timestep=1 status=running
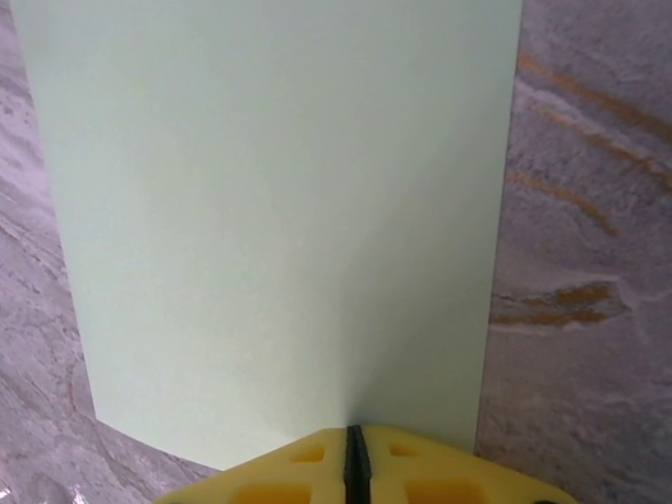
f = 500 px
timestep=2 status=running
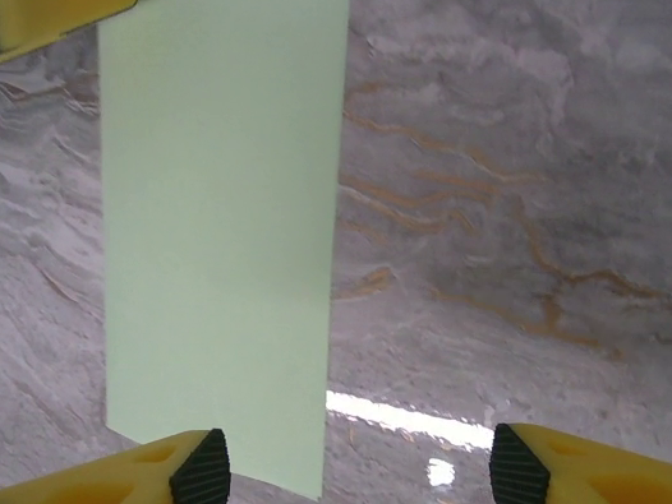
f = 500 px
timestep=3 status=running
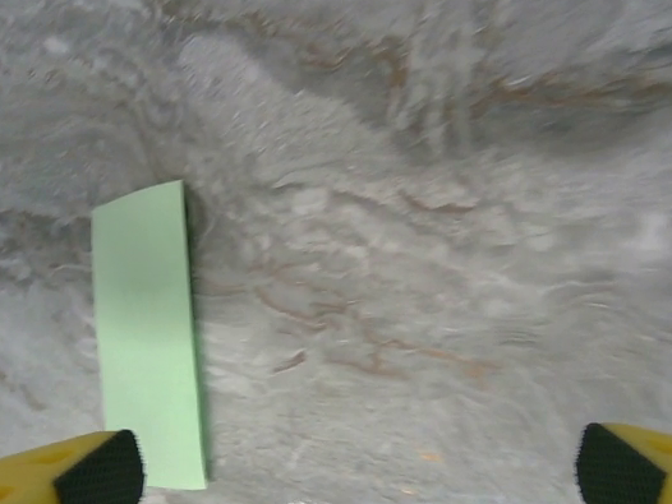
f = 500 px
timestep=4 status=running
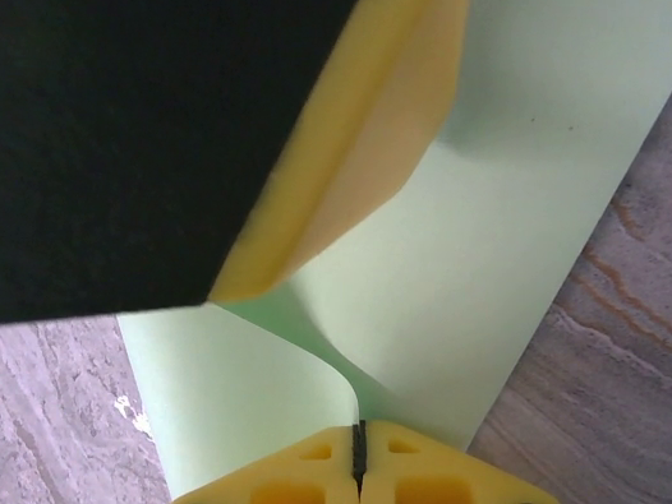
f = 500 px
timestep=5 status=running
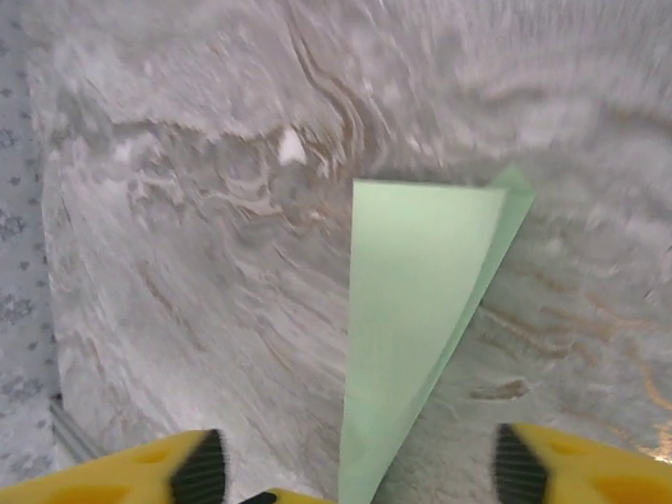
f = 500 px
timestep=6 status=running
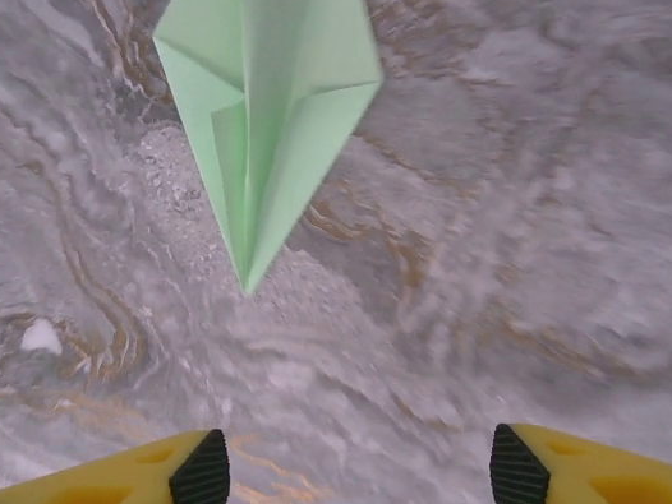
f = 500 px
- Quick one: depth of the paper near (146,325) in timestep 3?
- 338 mm
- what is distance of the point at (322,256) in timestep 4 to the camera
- 97 mm
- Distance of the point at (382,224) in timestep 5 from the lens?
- 204 mm
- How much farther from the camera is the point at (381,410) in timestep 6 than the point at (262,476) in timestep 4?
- 189 mm
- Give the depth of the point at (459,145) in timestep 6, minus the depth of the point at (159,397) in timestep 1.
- 144 mm
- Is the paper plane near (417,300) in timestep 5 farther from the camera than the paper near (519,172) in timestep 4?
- yes
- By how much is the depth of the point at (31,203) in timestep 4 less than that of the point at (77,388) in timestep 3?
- 332 mm
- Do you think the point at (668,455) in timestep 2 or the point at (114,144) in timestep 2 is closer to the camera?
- the point at (668,455) in timestep 2
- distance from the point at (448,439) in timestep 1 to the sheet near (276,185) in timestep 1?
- 51 mm
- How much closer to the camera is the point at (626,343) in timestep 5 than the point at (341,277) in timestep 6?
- 123 mm
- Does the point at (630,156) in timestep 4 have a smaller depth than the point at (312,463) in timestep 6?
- yes
